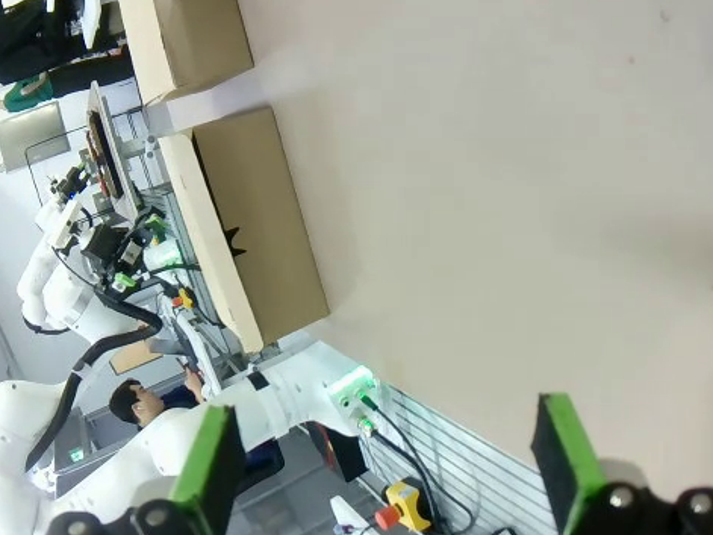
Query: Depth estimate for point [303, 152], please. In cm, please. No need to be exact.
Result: 51 centimetres
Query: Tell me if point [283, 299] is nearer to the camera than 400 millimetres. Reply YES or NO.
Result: NO
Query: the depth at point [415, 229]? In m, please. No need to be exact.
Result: 0.40 metres
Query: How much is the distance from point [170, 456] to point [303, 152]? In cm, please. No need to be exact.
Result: 50 centimetres
